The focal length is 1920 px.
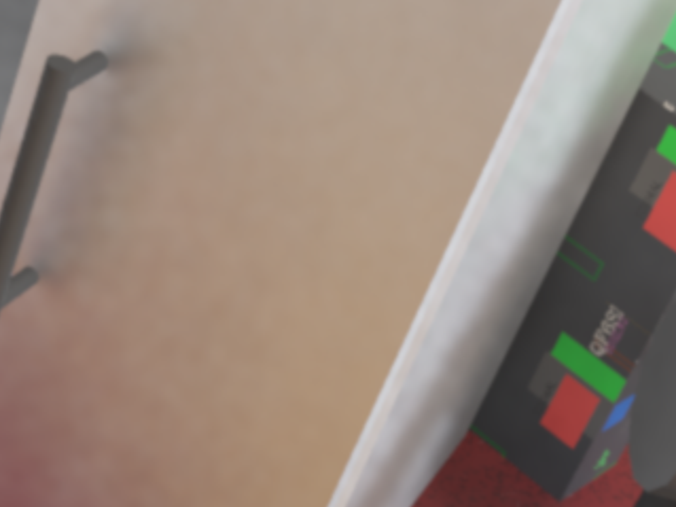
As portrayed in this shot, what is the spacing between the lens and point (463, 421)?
96.9 centimetres

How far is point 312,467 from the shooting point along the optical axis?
28.28 inches

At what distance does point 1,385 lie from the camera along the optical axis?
2.520 ft

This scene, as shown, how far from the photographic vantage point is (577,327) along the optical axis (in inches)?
37.89

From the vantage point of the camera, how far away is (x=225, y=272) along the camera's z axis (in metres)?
0.700

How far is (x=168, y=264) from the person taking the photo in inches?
27.93

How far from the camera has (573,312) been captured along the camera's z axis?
96.2 cm

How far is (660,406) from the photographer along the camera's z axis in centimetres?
81.2
